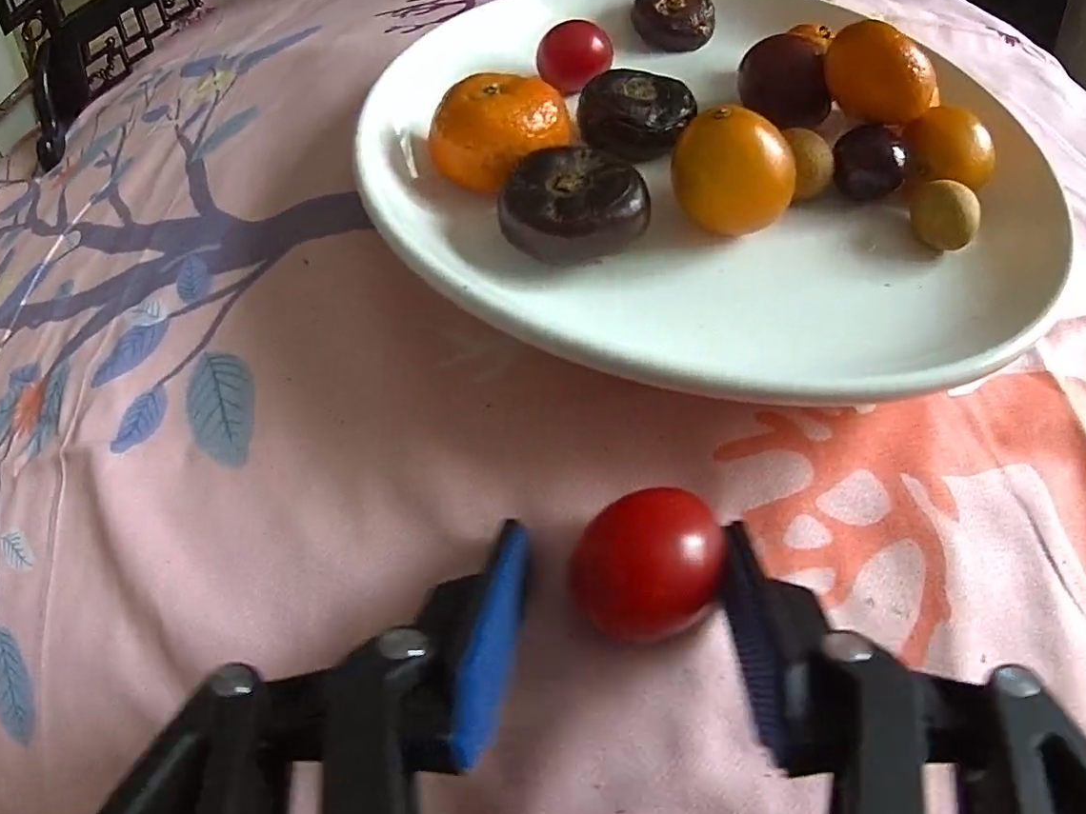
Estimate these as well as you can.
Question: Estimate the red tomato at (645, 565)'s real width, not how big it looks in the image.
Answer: ~3.1 centimeters

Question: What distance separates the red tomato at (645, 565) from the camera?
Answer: ~10.3 centimeters

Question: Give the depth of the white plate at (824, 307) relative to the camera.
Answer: ~15.9 centimeters

